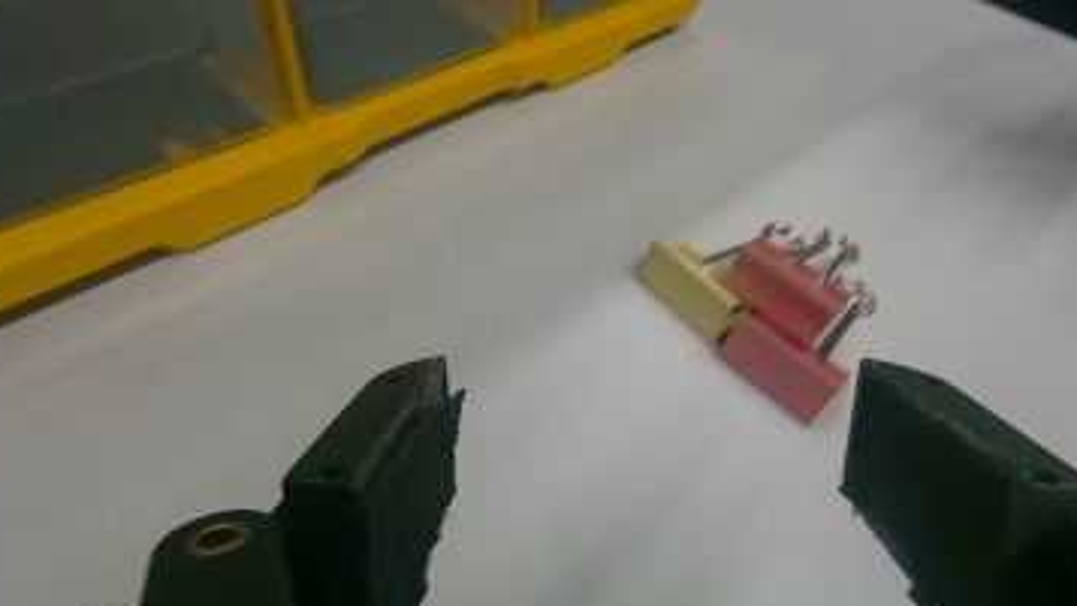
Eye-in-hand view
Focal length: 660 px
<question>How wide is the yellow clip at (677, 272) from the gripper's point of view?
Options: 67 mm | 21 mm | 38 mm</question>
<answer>21 mm</answer>
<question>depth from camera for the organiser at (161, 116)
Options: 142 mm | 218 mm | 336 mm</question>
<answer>218 mm</answer>
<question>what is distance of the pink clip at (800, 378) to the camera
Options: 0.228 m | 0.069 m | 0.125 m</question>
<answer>0.228 m</answer>
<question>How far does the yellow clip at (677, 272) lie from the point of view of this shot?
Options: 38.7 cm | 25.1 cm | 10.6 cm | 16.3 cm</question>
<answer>25.1 cm</answer>
